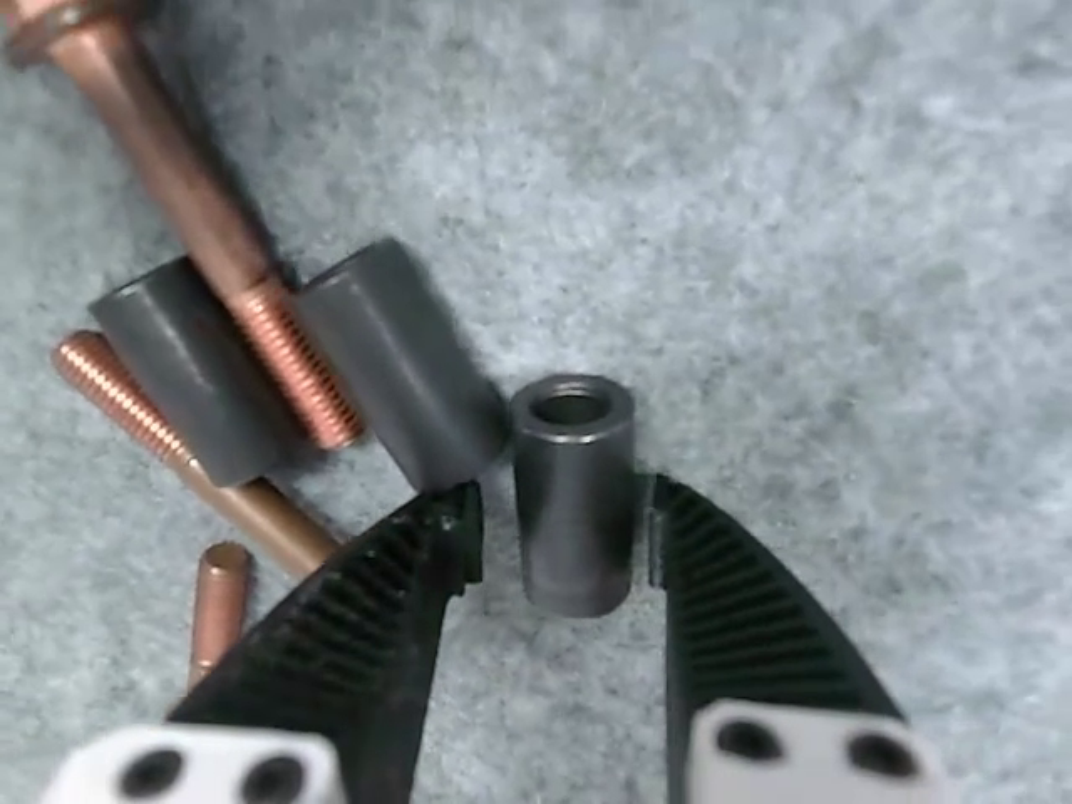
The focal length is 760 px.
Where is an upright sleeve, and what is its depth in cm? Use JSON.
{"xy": [573, 461], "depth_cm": 11.1}
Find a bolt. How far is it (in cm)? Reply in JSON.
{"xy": [159, 141], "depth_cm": 10.3}
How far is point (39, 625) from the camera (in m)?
0.18
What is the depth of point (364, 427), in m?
0.13
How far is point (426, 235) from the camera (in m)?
0.11
